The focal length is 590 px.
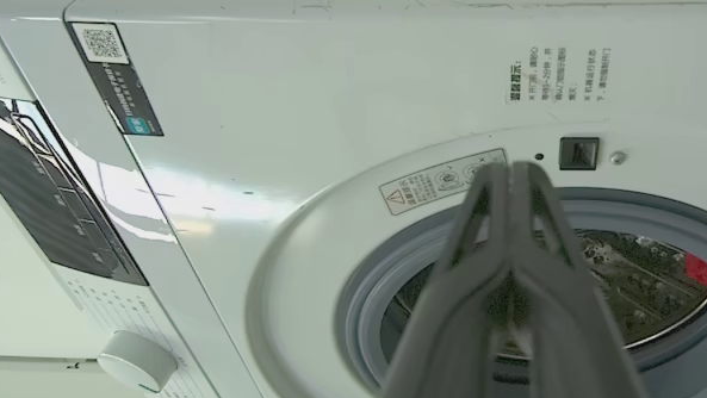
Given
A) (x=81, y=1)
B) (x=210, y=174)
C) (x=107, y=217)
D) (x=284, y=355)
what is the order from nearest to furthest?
1. (x=81, y=1)
2. (x=210, y=174)
3. (x=107, y=217)
4. (x=284, y=355)

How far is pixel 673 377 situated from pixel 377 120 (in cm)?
41.1

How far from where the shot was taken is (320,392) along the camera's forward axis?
54.2 cm

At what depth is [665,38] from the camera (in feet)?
0.77

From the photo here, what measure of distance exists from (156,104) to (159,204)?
0.08 meters

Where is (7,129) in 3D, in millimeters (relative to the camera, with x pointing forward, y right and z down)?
(365, -183, -39)

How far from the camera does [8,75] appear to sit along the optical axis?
13.09 inches

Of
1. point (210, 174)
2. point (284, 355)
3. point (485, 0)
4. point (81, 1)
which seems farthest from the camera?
point (284, 355)

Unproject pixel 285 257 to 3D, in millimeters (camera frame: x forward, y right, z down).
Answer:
(413, -42, 37)

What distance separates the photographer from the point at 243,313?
0.45 m

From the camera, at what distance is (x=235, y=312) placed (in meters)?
0.44

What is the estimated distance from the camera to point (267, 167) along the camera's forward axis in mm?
337

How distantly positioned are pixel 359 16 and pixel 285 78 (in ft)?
0.17

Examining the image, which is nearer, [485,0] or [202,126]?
[485,0]

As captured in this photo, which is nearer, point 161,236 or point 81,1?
point 81,1

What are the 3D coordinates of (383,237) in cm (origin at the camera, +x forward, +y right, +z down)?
(39.0, 1.9, 2.4)

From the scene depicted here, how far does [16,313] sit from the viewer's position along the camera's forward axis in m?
1.68

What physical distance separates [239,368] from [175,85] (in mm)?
269

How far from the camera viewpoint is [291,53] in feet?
0.93

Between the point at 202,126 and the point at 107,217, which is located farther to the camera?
the point at 107,217

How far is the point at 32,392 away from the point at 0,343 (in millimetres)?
151

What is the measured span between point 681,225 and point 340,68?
22.5 centimetres

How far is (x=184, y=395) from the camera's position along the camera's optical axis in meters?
0.56
